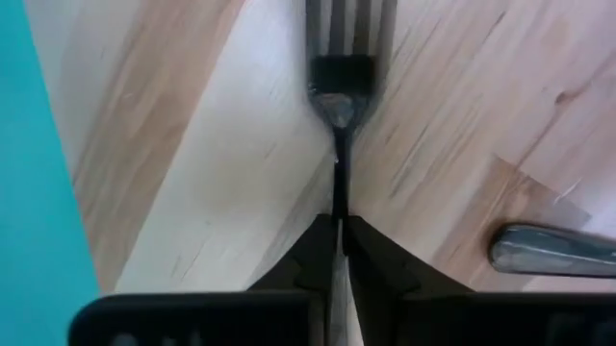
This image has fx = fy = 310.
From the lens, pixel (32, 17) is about 9.2 cm away.
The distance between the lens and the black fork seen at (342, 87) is 8.9 cm.
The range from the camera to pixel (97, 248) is 11.8 cm.
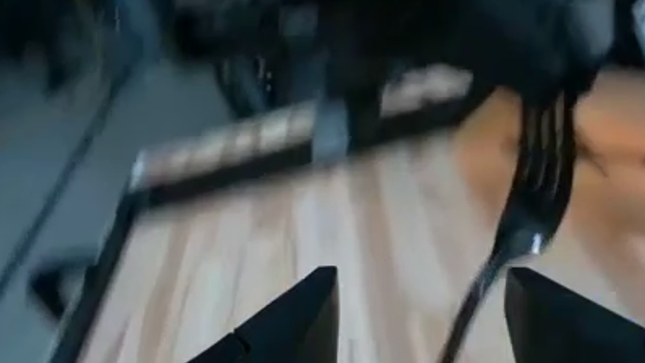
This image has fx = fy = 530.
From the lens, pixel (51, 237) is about 254.9 cm away.
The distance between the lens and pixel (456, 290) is 49.1 cm.
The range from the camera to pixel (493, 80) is 13.7 cm.
